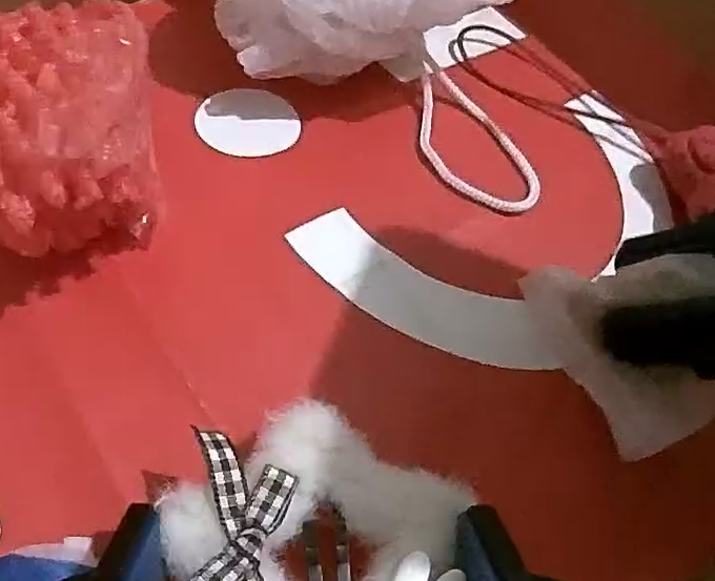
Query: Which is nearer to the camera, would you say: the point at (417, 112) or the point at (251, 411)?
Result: point at (251, 411)
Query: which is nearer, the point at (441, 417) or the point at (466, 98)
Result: point at (441, 417)
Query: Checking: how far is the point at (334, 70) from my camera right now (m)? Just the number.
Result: 0.188
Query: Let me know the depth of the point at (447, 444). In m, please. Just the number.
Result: 0.148
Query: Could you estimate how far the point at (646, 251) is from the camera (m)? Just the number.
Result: 0.156
